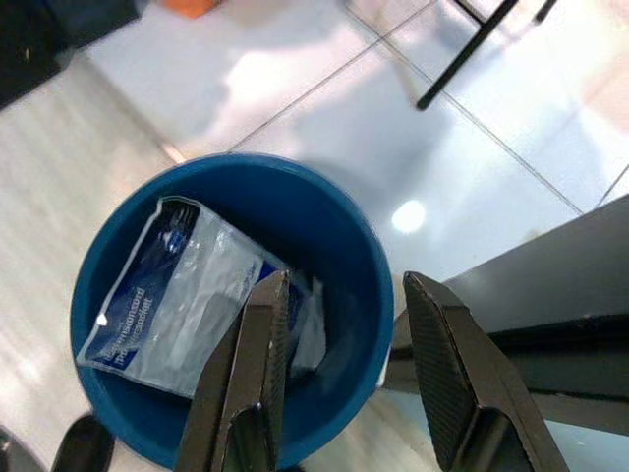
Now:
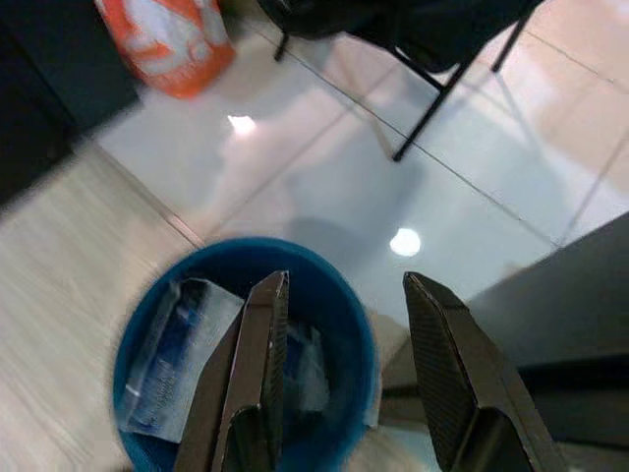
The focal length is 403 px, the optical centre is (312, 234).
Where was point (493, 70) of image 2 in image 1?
[537, 19]
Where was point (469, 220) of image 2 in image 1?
[494, 180]
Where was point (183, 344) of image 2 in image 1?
[163, 273]
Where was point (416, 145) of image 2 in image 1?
[443, 93]
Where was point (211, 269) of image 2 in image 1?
[203, 191]
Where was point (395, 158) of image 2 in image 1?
[418, 106]
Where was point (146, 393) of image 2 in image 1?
[111, 322]
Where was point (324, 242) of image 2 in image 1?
hidden
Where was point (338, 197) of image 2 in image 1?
[352, 141]
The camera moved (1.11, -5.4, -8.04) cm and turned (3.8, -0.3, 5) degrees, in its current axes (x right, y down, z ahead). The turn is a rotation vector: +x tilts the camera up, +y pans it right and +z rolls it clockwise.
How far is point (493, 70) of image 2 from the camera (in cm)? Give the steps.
Match in image 1: (537, 19)
Lens distortion: small
Without the rotation = (537, 19) rotated by (-3.8, 0.3, -5) degrees = (514, 34)
Parallax in y = 34 - 70 = -36 px
Pixels from centre = 34 - 234 = -200 px
Depth = (focal length · move down - pixels from centre · move ahead) / parallax = (403 · (-5.4) - (-200) · (-8.04)) / (-36) = (-2176.2 - 1608) / (-36) = -3784.2 / (-36) = 105.1 cm
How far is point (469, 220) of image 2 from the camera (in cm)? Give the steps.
Match in image 1: (494, 180)
Lens distortion: small
Without the rotation = (494, 180) rotated by (-3.8, 0.3, -5) degrees = (491, 191)
Parallax in y = 191 - 220 = -29 px
Pixels from centre = 191 - 234 = -43 px
Depth = (focal length · move down - pixels from centre · move ahead) / parallax = (403 · (-5.4) - (-43) · (-8.04)) / (-29) = (-2176.2 - 345.72) / (-29) = -2521.92 / (-29) = 87.0 cm
